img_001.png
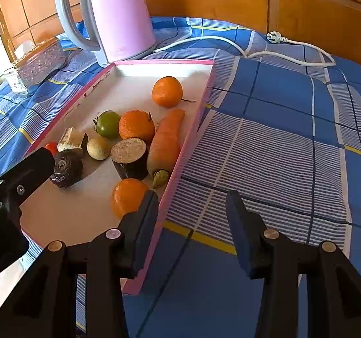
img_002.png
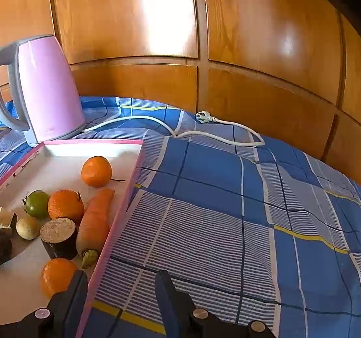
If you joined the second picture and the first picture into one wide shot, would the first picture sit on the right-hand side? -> no
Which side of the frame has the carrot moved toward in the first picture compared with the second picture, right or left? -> right
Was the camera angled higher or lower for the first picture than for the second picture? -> lower
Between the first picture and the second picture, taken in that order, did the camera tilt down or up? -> up
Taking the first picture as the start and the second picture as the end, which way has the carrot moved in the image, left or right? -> left
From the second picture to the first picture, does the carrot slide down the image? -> no
